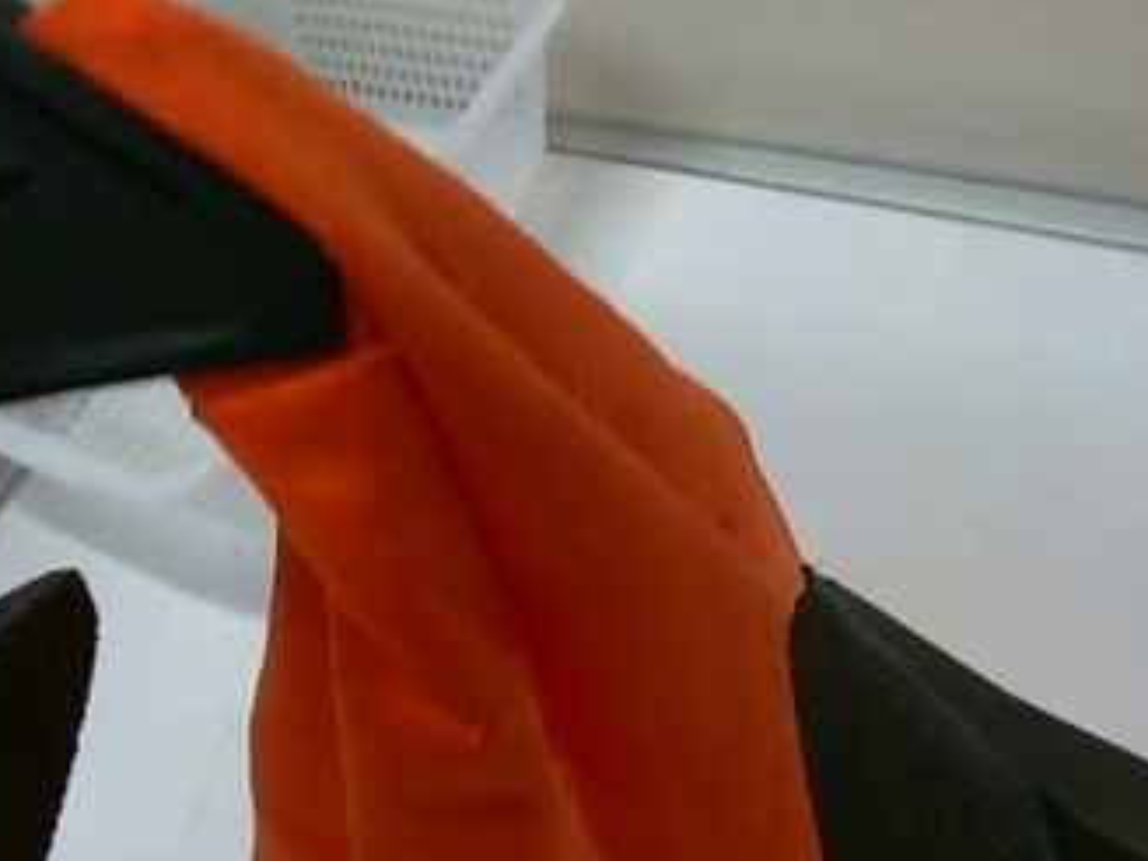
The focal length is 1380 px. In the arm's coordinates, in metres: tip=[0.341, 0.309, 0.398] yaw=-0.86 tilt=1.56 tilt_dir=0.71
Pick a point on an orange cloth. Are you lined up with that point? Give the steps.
Orange cloth: pixel (533, 750)
Where the gripper would land if lowered straight down: (448, 626)
Gap right in the image ≈ 0.002 m
Gap up in the image ≈ -0.005 m
Image right, in the arm's axes = (cos(yaw), sin(yaw)) = (cos(-0.86), sin(-0.86)) = (0.652, -0.758)
Image up, in the arm's axes = (-sin(yaw), cos(yaw)) = (0.758, 0.652)
Move = gap right × image right + gap up × image up = 0.002 × (0.652, -0.758) + (-0.005) × (0.758, 0.652) = (-0.002, -0.005) m
New position = tip + move = (0.341, 0.309) + (-0.002, -0.005) = (0.339, 0.304) m
Length of the move = √((-0.002)² + (-0.005)²) = 0.005 m
Lined up (within 0.02 m)? 0.005 < 0.02, so yes
